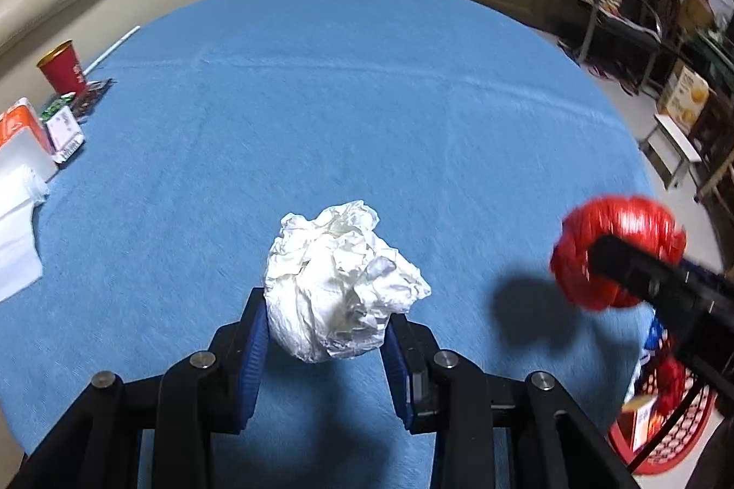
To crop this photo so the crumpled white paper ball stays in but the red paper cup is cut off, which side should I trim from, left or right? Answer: left
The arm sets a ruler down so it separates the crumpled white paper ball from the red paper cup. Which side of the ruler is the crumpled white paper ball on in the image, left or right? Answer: right
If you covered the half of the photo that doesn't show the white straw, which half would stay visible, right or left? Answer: left
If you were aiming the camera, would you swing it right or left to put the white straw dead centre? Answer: left
